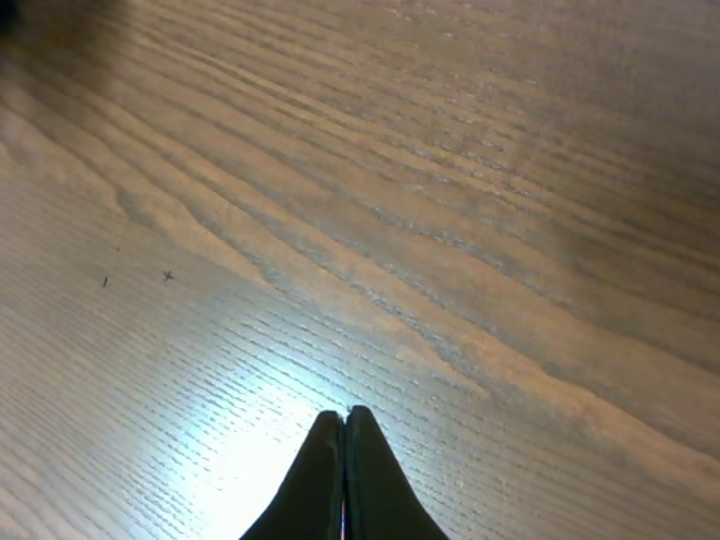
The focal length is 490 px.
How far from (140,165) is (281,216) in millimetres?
85

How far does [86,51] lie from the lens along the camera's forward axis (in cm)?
26.1

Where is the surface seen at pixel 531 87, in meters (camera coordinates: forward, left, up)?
(0.208, -0.073, 0.077)

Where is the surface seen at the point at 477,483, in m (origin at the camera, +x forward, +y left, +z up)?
(0.206, -0.049, -0.090)

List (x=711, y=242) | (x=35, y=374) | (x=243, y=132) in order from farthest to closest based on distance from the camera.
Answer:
(x=35, y=374) > (x=243, y=132) > (x=711, y=242)

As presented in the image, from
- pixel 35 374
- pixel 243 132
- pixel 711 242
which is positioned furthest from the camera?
pixel 35 374

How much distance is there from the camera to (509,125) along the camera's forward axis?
0.209 meters

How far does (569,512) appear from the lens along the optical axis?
0.197m

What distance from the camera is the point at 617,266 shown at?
0.648 ft

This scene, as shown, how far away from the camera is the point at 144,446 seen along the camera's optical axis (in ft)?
0.793

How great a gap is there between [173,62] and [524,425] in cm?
24.3

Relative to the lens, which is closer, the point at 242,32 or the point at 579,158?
the point at 579,158

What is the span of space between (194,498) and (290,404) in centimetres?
7.0

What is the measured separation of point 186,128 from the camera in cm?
24.5

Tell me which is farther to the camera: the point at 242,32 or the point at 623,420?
the point at 242,32

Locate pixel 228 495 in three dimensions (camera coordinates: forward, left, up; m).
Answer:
(0.230, 0.063, -0.108)

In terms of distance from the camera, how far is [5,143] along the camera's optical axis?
271mm

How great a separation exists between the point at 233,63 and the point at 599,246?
19.0 cm

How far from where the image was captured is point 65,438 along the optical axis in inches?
9.96

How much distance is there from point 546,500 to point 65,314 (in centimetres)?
25.2

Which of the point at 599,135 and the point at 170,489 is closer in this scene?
the point at 599,135

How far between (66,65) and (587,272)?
288mm

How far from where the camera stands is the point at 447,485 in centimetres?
20.8
